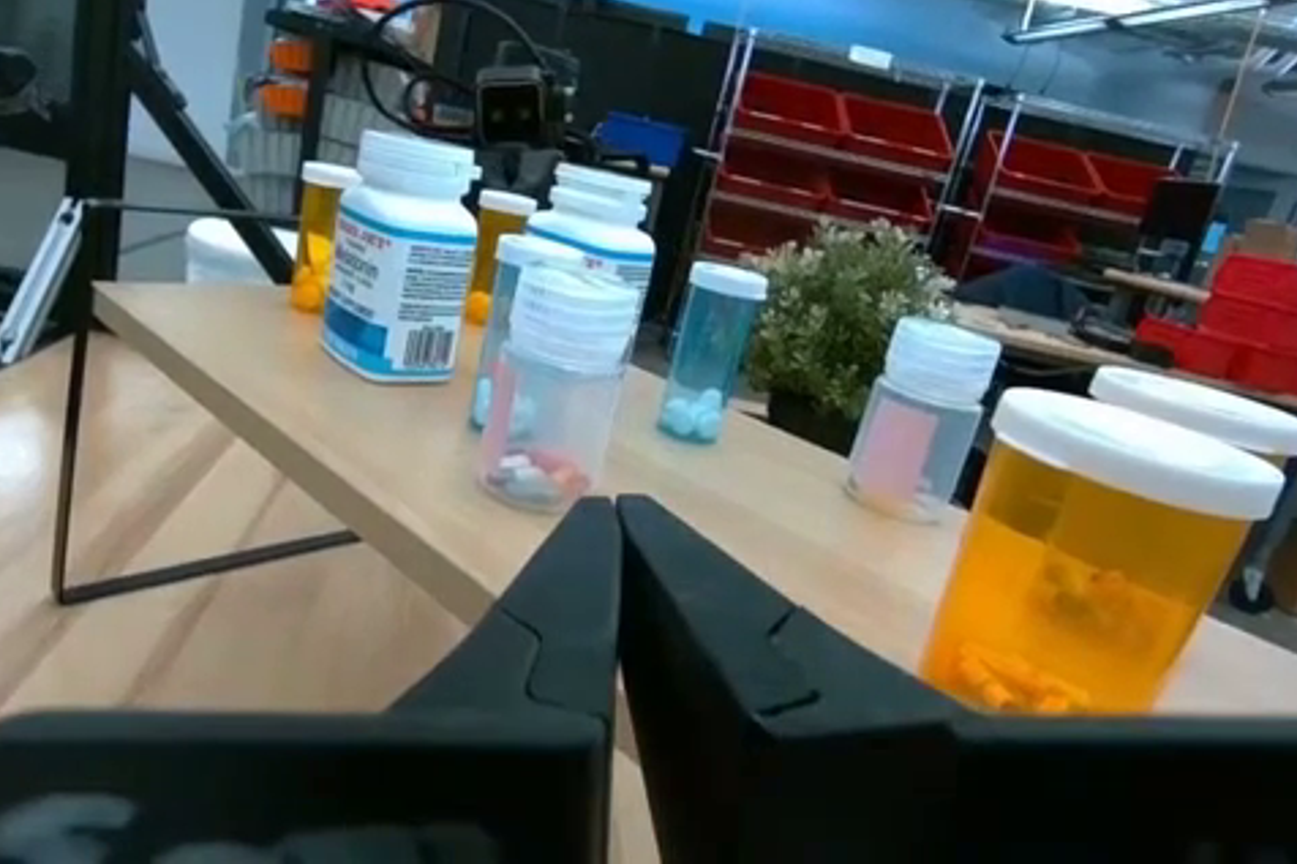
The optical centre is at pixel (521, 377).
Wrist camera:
Where would the bottle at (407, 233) be in the camera's coordinate system (x right, y down, z forward)? Give x, y, z in centimeters.
Answer: (-3.8, -4.7, 28.9)
